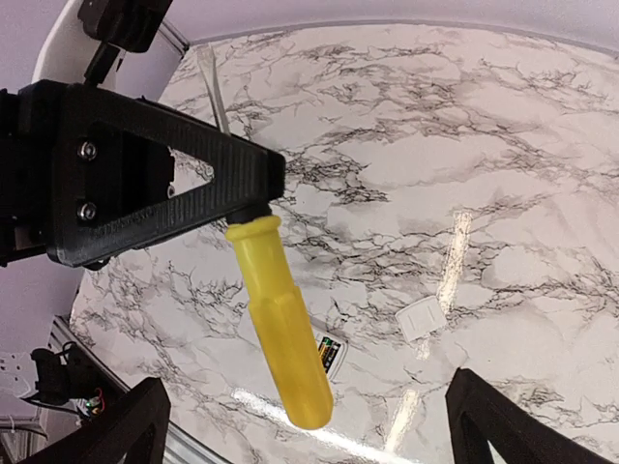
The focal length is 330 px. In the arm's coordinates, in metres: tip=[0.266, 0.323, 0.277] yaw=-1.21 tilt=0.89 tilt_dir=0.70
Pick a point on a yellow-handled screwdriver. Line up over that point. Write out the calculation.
Yellow-handled screwdriver: at (278, 311)
Spot straight below the gripper: (325, 390)
Error right in the image: about -0.009 m
Error up in the image: about 0.027 m
Image right, in the arm's axes = (cos(yaw), sin(yaw)) = (cos(-1.21), sin(-1.21)) = (0.353, -0.936)
Image up, in the arm's axes = (-sin(yaw), cos(yaw)) = (0.936, 0.353)
Move = error right * image right + error up * image up = -0.009 * (0.353, -0.936) + 0.027 * (0.936, 0.353) = (0.022, 0.018) m
Goal = tip + move = (0.266, 0.323) + (0.022, 0.018) = (0.288, 0.341) m
Length of the move = sqrt(0.022^2 + 0.018^2) = 0.028 m
Lined up to begin with (within 0.02 m)? 0.028 >= 0.02, so no
